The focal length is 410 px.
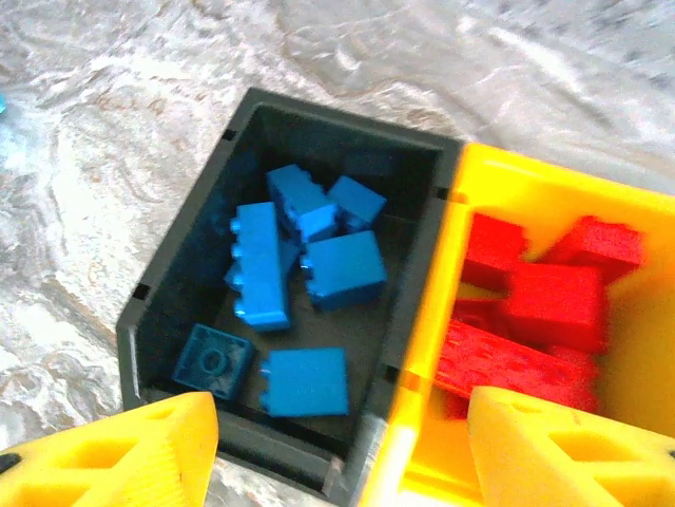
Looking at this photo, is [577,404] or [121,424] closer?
[121,424]

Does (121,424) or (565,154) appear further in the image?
(565,154)

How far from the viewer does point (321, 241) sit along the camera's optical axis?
236 millimetres

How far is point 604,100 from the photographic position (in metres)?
0.322

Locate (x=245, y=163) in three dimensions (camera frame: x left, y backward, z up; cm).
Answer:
(5.2, -22.6, 5.0)

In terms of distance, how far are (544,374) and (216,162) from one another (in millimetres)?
186

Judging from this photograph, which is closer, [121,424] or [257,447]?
[121,424]

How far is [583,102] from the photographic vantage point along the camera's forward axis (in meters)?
0.321

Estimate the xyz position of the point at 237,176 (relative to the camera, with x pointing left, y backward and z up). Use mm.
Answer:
(55, -222, 42)

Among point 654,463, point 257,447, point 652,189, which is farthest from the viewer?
point 652,189

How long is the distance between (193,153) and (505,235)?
0.733 ft

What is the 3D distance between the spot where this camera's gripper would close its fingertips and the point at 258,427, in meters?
0.111

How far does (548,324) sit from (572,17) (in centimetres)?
28.7

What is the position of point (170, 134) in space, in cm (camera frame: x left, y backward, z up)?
(12.8, -31.1, 9.0)

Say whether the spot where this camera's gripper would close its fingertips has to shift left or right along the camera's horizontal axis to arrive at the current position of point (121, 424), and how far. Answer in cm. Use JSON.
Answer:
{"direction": "left", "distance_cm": 4.0}

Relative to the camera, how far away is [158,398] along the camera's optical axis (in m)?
0.191

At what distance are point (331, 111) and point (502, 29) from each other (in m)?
0.233

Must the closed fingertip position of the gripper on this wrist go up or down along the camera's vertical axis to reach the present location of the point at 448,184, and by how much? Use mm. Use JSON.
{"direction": "up", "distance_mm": 69}

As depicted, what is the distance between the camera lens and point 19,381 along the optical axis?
23.9 cm

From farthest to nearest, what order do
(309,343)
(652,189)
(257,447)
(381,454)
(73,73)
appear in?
(73,73), (652,189), (309,343), (257,447), (381,454)

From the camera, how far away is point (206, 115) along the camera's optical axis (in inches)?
12.52

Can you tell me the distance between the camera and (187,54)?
0.344 m

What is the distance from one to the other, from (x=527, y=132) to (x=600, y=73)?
9.4cm

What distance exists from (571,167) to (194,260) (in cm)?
26.6

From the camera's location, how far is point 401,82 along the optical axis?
13.01 inches

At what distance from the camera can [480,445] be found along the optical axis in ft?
0.287

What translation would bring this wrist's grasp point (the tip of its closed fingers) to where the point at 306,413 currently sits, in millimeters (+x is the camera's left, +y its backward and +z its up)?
(17, -106, -42)
